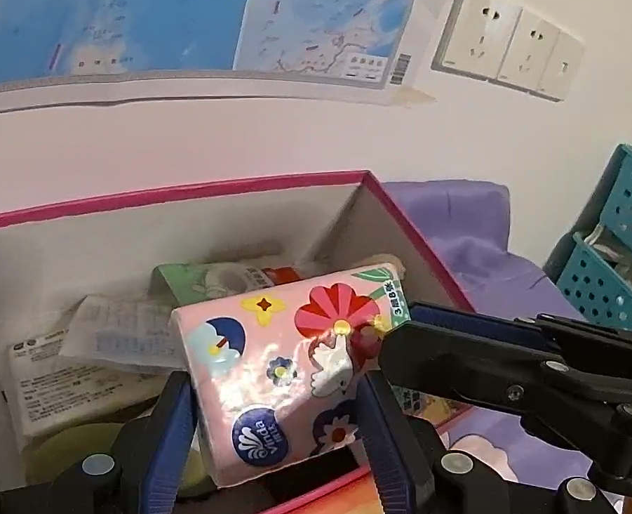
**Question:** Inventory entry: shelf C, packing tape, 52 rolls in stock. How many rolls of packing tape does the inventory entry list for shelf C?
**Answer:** 52 rolls

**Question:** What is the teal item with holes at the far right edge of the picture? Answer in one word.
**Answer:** Basket

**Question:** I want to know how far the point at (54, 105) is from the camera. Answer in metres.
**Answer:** 0.215 meters.

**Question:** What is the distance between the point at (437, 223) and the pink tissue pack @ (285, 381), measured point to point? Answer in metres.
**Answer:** 0.376 meters.

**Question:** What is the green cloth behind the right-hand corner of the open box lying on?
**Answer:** The cloth there is purple, not green.

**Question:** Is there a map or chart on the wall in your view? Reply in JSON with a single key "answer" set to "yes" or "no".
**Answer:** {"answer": "yes"}

